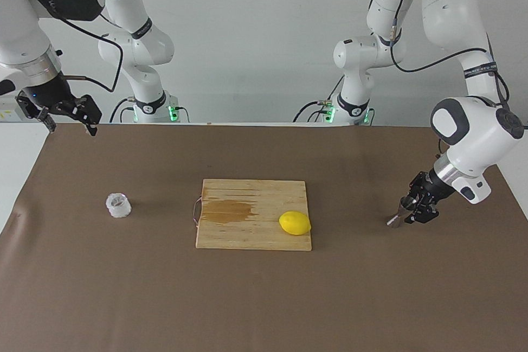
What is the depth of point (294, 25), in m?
1.582
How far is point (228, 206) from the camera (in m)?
1.016
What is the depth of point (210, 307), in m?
0.858
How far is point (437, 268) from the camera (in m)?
0.925
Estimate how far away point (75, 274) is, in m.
0.904
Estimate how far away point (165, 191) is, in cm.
107.0
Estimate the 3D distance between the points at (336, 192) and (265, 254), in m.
0.324
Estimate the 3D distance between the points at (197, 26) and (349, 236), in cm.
121.4
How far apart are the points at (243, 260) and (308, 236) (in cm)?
19.9
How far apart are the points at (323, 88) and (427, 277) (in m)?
1.254
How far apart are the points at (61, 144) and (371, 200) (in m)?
1.078
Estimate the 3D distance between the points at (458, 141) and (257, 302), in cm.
60.7
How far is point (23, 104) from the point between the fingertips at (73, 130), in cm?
10.5
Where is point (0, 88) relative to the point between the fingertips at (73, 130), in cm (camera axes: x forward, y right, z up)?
-19.7, -1.6, 3.6
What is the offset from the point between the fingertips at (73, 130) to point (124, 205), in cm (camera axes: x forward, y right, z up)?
26.1, 1.9, -17.9
